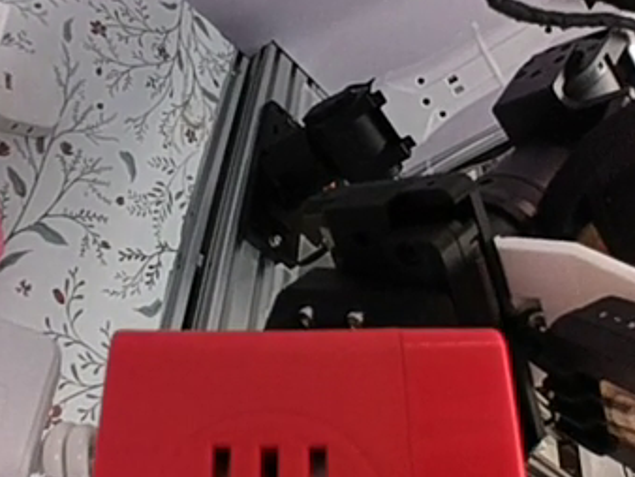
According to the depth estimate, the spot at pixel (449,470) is 8.1 cm from the camera.
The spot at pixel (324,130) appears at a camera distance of 56.2 cm.
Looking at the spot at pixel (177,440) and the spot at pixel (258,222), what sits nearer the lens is the spot at pixel (177,440).
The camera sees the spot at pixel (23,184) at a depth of 40.0 cm.
